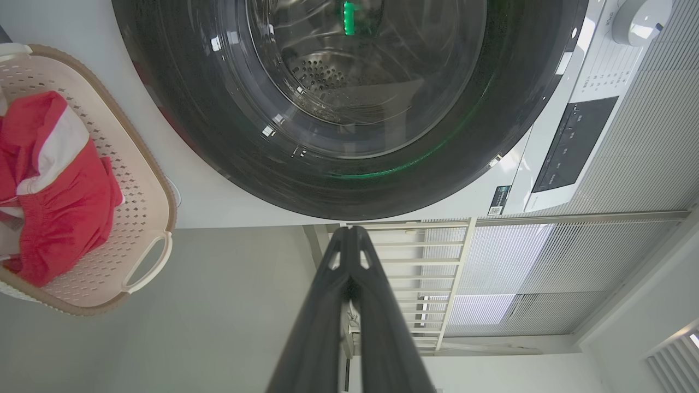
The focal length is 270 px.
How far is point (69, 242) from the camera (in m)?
0.337
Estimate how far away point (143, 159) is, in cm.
39.6
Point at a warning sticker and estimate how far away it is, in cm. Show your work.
Position in the image: (498, 202)
Opposite edges: (494, 214), (504, 185)
Size in pixels = sqrt((504 - 494)^2 + (214 - 185)^2) = 31 px
Physical size ≈ 4.8 cm
Depth = focal length * physical size / size in pixels = 270 * 4.8 / 31 = 41.8 cm
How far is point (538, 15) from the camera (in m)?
0.247
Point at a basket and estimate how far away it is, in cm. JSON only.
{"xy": [86, 291], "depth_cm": 35.9}
